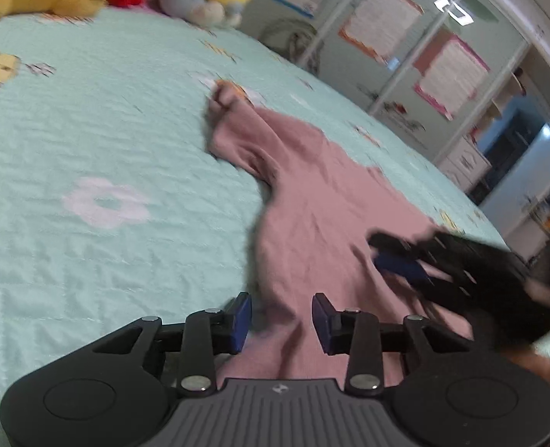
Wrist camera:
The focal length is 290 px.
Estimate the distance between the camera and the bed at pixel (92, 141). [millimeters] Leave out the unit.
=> 175
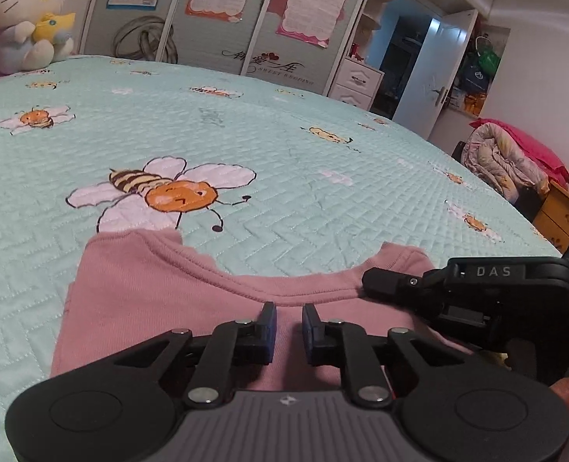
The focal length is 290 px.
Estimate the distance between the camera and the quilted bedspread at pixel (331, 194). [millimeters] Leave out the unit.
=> 351
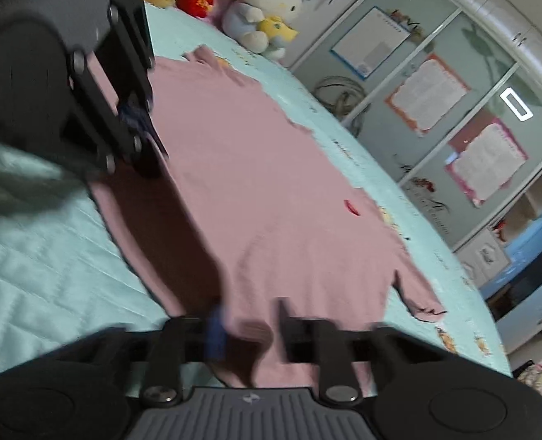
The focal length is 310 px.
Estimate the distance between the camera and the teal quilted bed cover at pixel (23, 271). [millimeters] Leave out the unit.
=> 101
